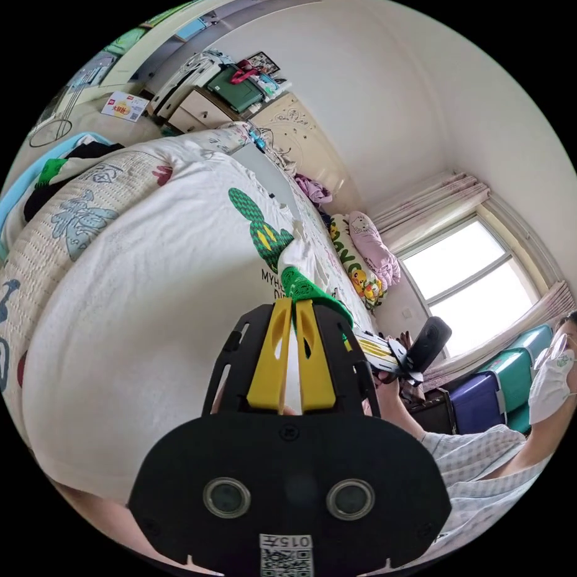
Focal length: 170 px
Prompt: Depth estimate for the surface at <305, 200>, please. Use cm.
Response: 157.8 centimeters

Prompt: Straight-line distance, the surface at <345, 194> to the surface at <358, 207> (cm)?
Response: 32.8 centimeters

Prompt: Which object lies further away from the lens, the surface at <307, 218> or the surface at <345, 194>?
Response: The surface at <345, 194>

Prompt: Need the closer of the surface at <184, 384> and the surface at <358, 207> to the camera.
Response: The surface at <184, 384>

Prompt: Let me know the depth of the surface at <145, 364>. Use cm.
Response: 10.5 centimeters

